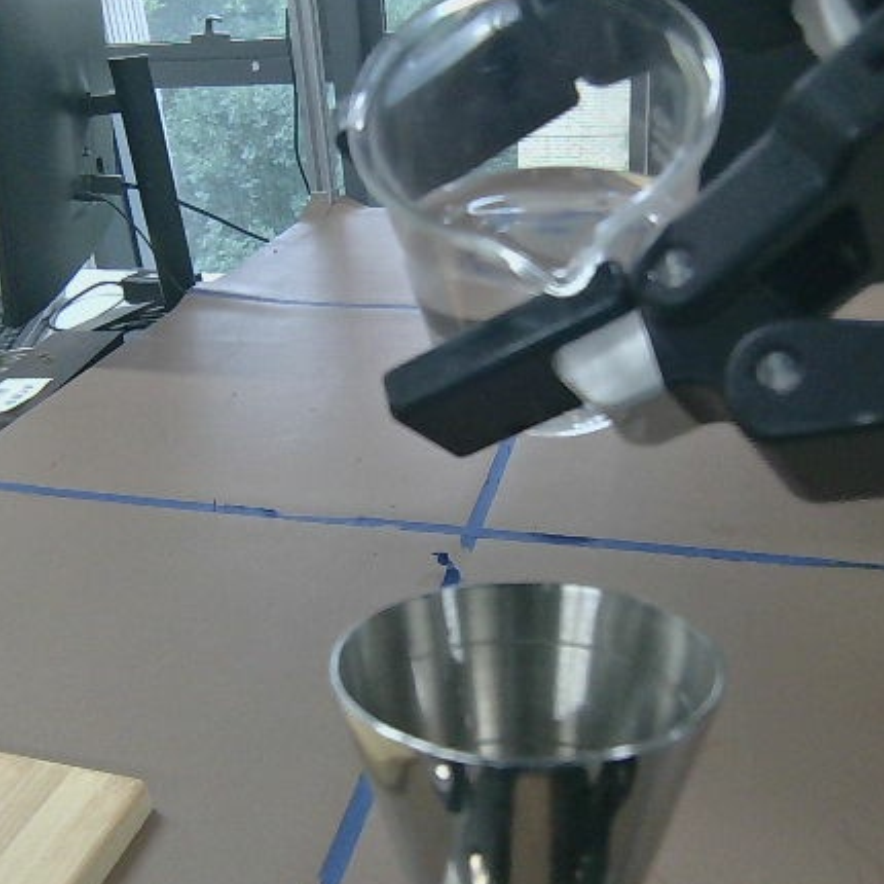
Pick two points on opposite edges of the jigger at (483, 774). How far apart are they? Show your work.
Real size ≈ 5.8 cm
Endpoints: (369, 774), (685, 774)
Apparent size = 685 - 369 = 316 px
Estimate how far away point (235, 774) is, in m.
0.43
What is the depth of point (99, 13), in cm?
110.4
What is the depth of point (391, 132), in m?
0.14
